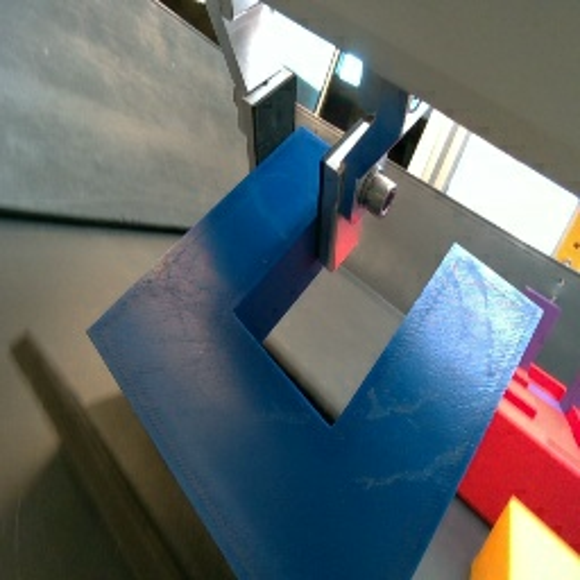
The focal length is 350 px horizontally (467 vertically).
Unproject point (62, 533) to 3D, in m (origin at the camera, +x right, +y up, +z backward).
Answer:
(-0.071, -0.059, -0.113)

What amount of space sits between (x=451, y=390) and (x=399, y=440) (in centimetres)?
2.8

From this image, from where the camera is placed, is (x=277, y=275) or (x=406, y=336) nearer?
(x=406, y=336)

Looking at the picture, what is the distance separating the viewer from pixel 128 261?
264mm

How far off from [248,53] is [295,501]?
160mm

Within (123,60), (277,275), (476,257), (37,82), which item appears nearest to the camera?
(277,275)

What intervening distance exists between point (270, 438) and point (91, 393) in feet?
0.28

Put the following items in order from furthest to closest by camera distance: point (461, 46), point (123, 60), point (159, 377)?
point (123, 60)
point (159, 377)
point (461, 46)

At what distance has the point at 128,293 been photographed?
16.7 cm

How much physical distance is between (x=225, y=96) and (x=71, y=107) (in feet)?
0.74

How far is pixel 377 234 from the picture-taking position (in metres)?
0.56

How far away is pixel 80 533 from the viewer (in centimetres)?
11.5

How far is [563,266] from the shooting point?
18.29 inches

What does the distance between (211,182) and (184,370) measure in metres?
0.28

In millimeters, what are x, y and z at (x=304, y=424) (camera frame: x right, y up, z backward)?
(8, -39, -137)

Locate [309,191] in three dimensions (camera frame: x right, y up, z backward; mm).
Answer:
(14, 39, -189)

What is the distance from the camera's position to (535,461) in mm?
210

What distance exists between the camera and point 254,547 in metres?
0.12

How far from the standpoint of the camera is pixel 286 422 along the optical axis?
138 millimetres

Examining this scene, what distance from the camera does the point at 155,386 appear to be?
0.15 metres

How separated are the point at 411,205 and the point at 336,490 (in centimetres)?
47.8

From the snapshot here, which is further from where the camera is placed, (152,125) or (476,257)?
(476,257)

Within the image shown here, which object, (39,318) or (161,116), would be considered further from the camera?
(161,116)
